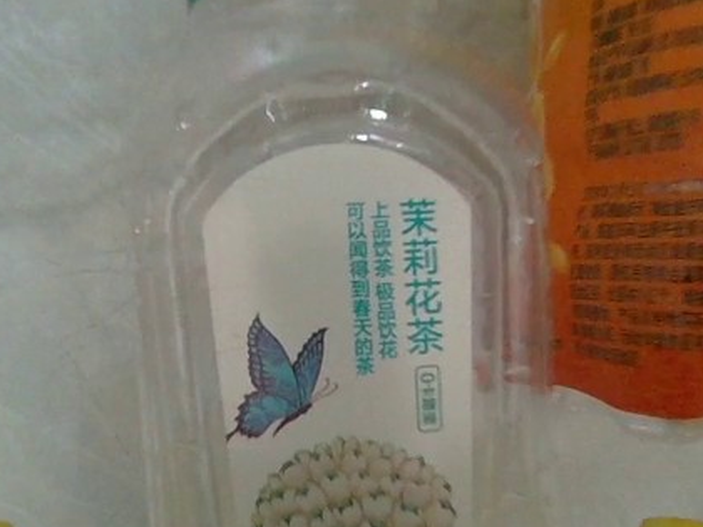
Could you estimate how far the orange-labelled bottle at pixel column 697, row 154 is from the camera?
8.5cm
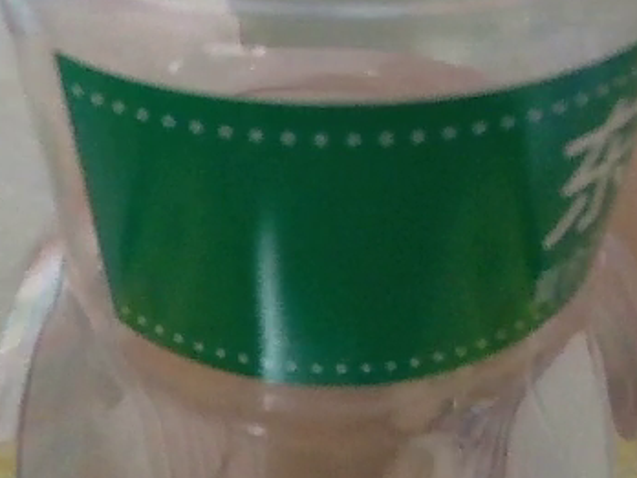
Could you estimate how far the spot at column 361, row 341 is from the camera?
11.3cm
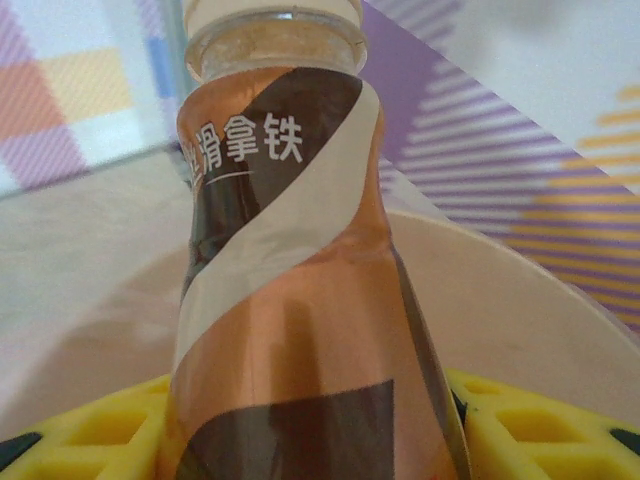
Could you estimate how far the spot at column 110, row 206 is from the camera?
54.5cm
